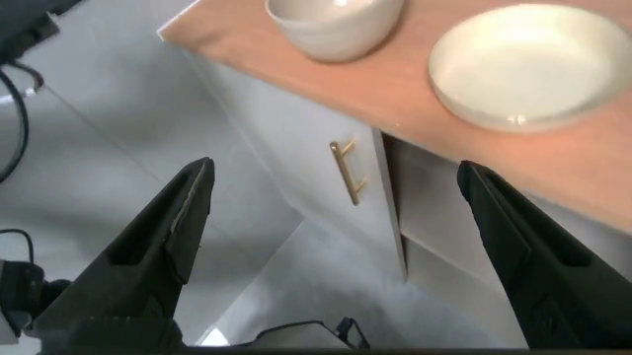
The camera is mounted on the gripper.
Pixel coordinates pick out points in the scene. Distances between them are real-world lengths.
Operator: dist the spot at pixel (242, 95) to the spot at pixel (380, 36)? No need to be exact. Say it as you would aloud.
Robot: twelve inches
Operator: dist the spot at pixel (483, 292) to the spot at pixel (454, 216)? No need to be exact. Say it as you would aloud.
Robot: eleven inches
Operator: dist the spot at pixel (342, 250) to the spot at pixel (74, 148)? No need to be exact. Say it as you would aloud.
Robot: thirty-one inches
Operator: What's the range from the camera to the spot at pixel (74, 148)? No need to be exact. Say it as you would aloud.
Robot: twenty-one inches
